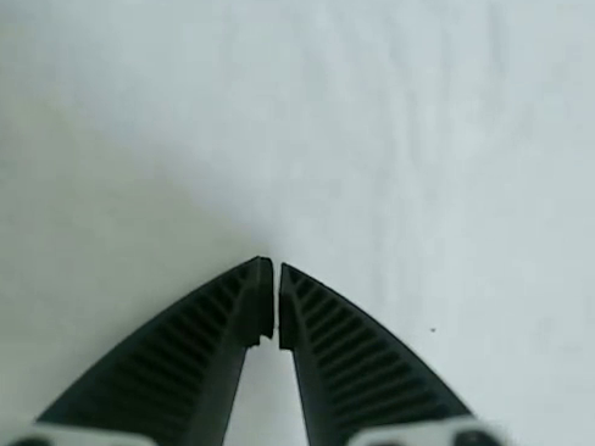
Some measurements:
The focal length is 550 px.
Verify: the spot at pixel (409, 368) has smaller depth from the camera than the spot at pixel (26, 384). Write 1 for yes and 0 for no.
1

Depth estimate for the bare table at (388, 53), please. Answer in millimetres.
122

The spot at pixel (138, 222) is how far from the camera, in millimetres?
125

Report the depth value at the spot at pixel (472, 213). Answer in millimetres.
129

How far from the spot at pixel (26, 384) is the bare table at (388, 53), in millimetres?
112

